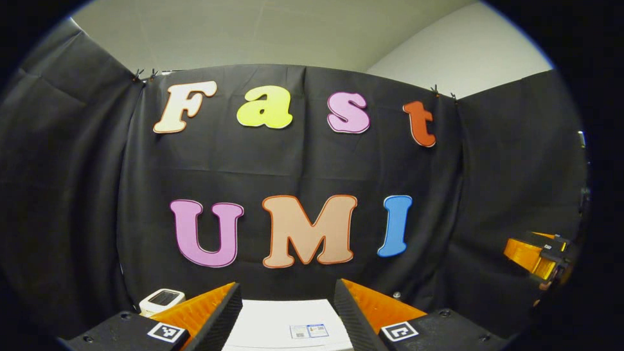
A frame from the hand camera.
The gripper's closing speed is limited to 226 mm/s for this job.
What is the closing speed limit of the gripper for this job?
The gripper's closing speed is limited to 226 mm/s.
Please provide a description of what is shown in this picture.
A wide-angle view shows colourful letters on a black cloth backdrop, with two orange-and-black gripper fingers bearing square markers and a white object with a small label between them.
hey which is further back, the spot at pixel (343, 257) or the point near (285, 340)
the spot at pixel (343, 257)
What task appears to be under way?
Possibly grasping a white object.
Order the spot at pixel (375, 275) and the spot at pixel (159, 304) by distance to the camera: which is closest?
the spot at pixel (159, 304)
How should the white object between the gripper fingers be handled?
Close the fingers gently on its opposite sides and avoid squeezing harder than necessary.
